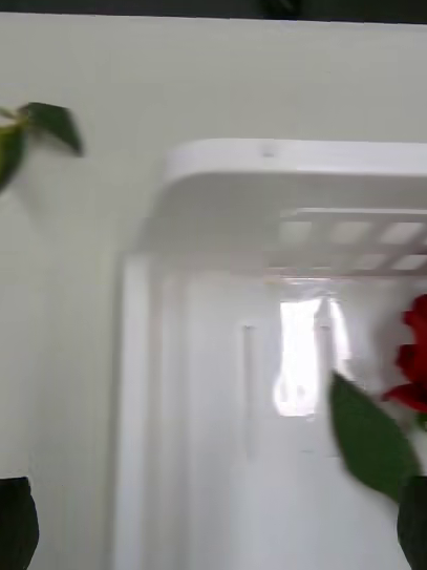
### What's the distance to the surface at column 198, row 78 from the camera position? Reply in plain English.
In this image, the depth of the surface at column 198, row 78 is roughly 29.7 cm.

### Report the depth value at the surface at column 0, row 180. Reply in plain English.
Seen from the camera, the surface at column 0, row 180 lies at a depth of 26.7 cm.

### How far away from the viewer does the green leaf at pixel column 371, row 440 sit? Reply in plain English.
The estimated depth of the green leaf at pixel column 371, row 440 from the camera is 22.5 cm.

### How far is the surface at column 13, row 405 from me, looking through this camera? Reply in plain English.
Along the camera's viewing axis, the surface at column 13, row 405 is 24.2 cm out.

